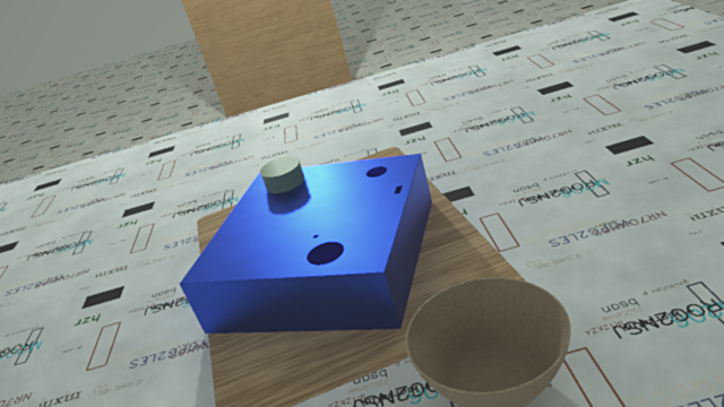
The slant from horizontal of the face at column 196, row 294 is 90 degrees.
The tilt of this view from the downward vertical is 61 degrees.
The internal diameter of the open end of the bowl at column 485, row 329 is 10.3 centimetres.
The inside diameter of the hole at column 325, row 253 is 3.3 centimetres.
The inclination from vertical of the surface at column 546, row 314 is 22 degrees.
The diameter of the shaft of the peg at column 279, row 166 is 4.3 centimetres.
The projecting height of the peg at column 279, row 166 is 1.9 centimetres.
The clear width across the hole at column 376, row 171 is 2.2 centimetres.
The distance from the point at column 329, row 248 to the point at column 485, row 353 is 16.1 centimetres.
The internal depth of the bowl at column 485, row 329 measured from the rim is 4.4 centimetres.
